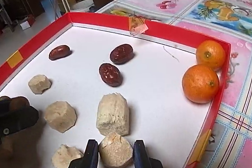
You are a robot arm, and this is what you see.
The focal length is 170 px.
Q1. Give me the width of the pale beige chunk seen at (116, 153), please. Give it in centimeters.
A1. 2.5 cm

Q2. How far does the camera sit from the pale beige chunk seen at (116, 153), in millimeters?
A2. 114 mm

